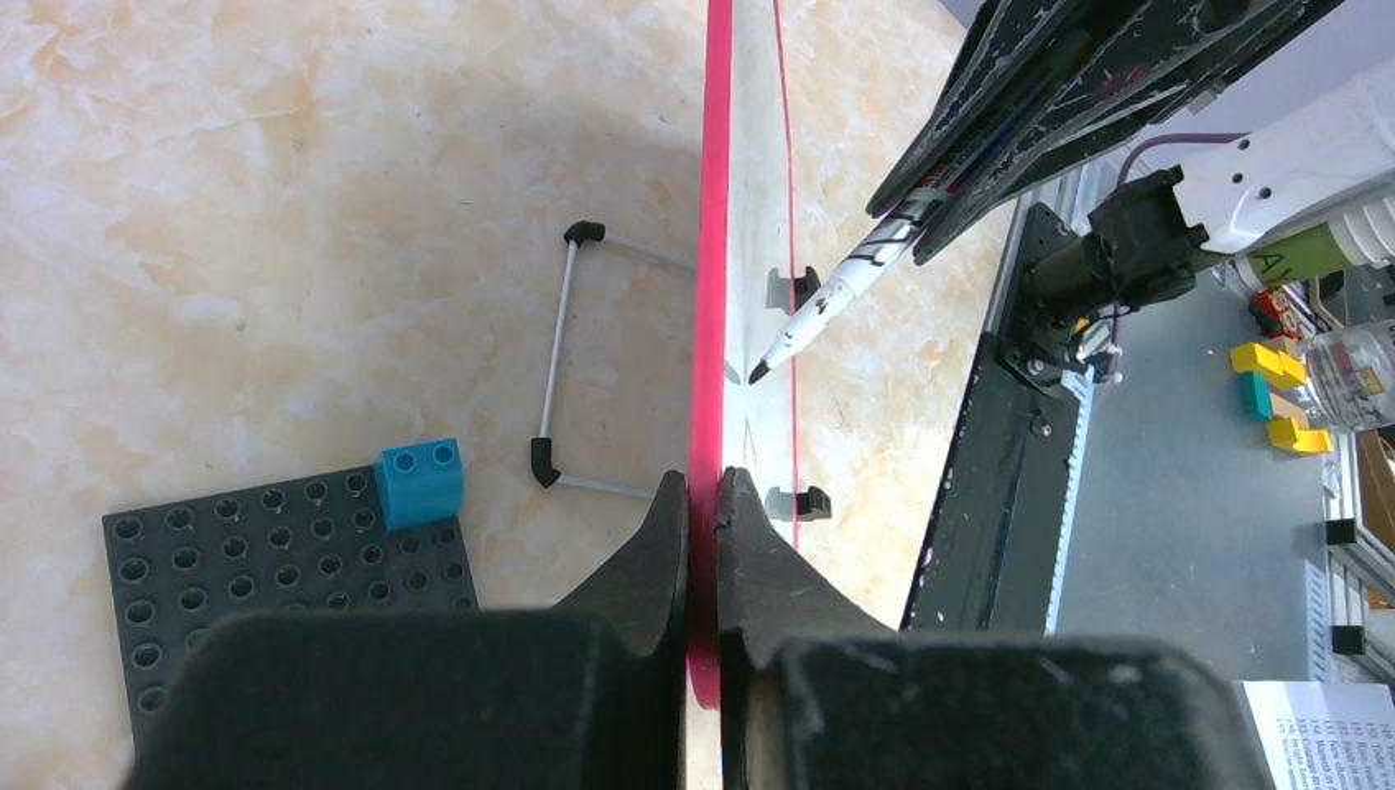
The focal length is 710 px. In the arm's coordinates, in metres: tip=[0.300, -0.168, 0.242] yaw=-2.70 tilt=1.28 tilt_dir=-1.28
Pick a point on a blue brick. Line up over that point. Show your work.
Blue brick: pixel (418, 469)
Where the gripper would land: (497, 590)
Gap right in the picture ≈ -0.046 m
Gap up in the picture ≈ 0.043 m
Picture right, in the arm's axes = (cos(yaw), sin(yaw)) = (cos(-2.70), sin(-2.70)) = (-0.904, -0.427)
Picture up, in the arm's axes = (-sin(yaw), cos(yaw)) = (0.427, -0.904)
Move = gap right × picture right + gap up × picture up = -0.046 × (-0.904, -0.427) + 0.043 × (0.427, -0.904) = (0.060, -0.019) m
Target = tip + move = (0.300, -0.168) + (0.060, -0.019) = (0.360, -0.187) m
Length of the move = √(0.060² + (-0.019)²) = 0.063 m
Lined up before the move (within 0.02 m)? 0.063 ≥ 0.02, so no
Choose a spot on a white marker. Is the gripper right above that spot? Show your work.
White marker: pixel (899, 229)
Where the gripper would land: (497, 590)
Gap right in the picture ≈ 0.048 m
Gap up in the picture ≈ 0.070 m
Picture right, in the arm's axes = (cos(yaw), sin(yaw)) = (cos(-2.70), sin(-2.70)) = (-0.904, -0.427)
Picture up, in the arm's axes = (-sin(yaw), cos(yaw)) = (0.427, -0.904)
Move = gap right × picture right + gap up × picture up = 0.048 × (-0.904, -0.427) + 0.070 × (0.427, -0.904) = (-0.014, -0.084) m
Target = tip + move = (0.300, -0.168) + (-0.014, -0.084) = (0.286, -0.252) m
Length of the move = √((-0.014)² + (-0.084)²) = 0.085 m
Lined up (within 0.02 m)? 0.085 ≥ 0.02, so no
